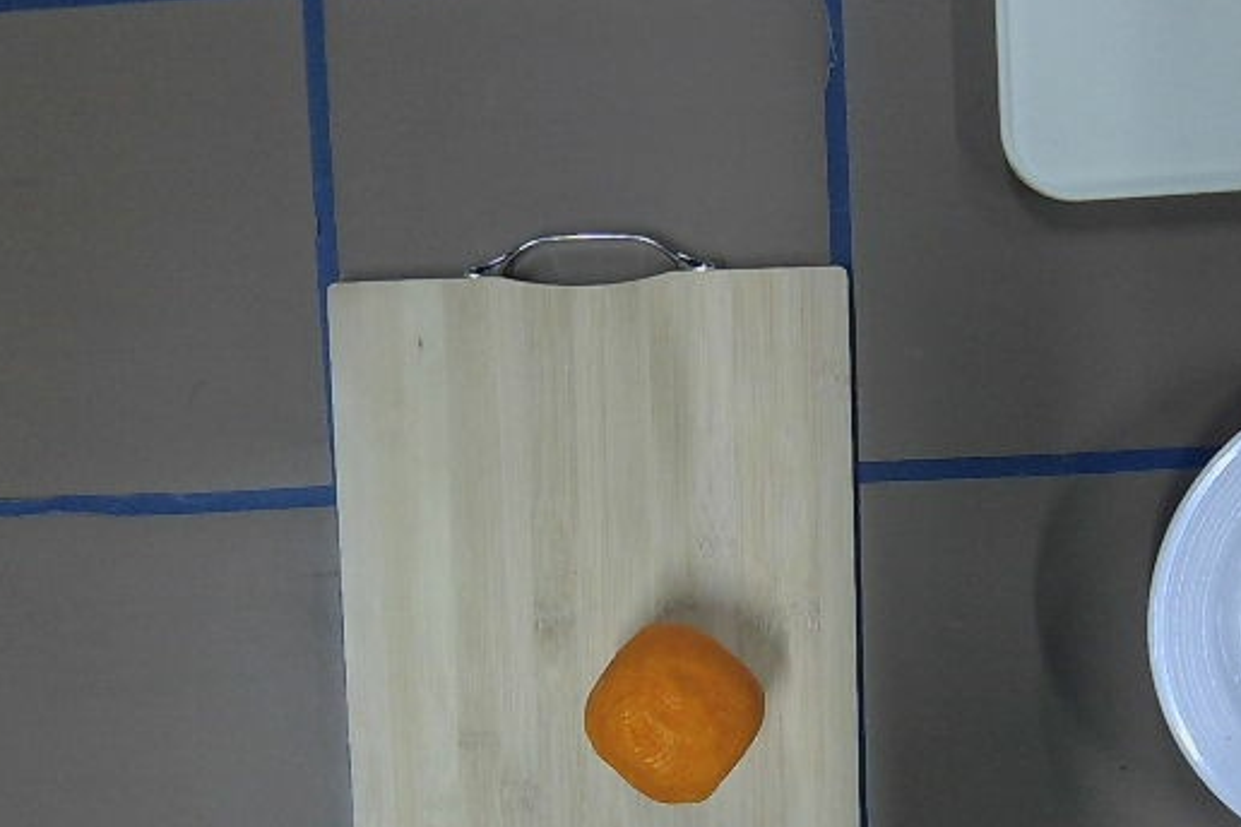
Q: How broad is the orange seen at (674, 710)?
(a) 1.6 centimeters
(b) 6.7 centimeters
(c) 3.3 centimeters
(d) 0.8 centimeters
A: b
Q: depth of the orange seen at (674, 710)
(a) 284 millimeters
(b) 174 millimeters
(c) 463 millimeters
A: c
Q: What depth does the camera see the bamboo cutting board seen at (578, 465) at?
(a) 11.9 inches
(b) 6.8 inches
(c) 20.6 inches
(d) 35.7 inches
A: c
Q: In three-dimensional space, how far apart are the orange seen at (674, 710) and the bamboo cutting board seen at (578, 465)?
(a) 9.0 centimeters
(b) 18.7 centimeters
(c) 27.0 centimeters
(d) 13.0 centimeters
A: d
